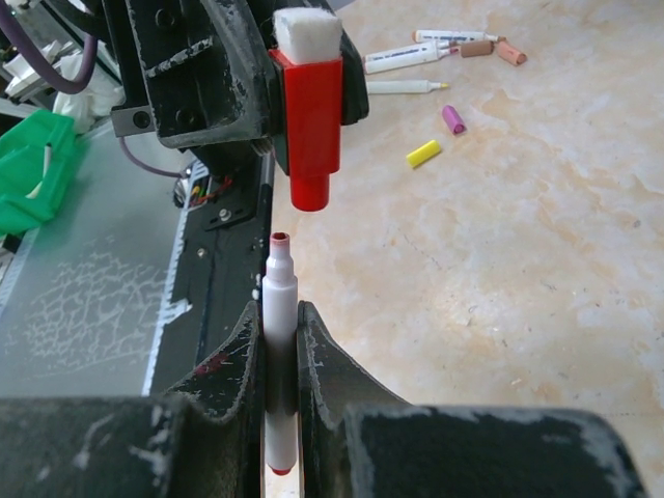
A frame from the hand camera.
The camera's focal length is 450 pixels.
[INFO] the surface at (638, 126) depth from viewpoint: 0.348 meters.
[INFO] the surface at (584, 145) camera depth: 0.358 meters.
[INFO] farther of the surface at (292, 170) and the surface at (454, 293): The surface at (454, 293).
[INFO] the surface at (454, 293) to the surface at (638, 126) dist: 0.184 meters.
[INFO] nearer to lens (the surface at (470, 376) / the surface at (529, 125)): The surface at (470, 376).
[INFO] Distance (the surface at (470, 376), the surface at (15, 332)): 0.599 meters.
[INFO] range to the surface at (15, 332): 0.583 meters.
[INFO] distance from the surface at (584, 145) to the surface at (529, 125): 0.051 meters.
